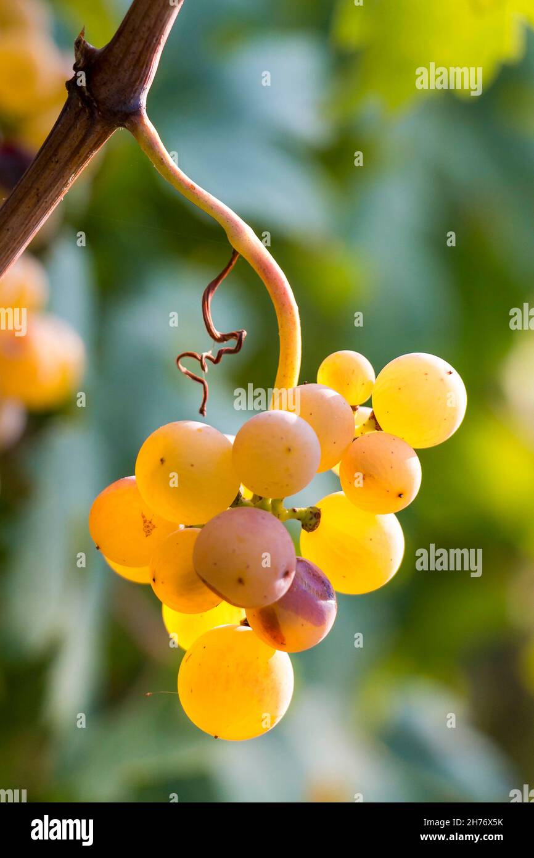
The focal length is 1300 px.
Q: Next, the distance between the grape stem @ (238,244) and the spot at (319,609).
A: 4.7 cm
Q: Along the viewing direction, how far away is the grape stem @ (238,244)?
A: 16.2 cm
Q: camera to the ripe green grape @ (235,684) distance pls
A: 16.9 cm
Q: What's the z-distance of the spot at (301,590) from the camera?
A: 16.4 cm
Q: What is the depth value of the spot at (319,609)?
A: 16.5 cm
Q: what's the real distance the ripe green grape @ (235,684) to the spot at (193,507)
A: 2.4 cm
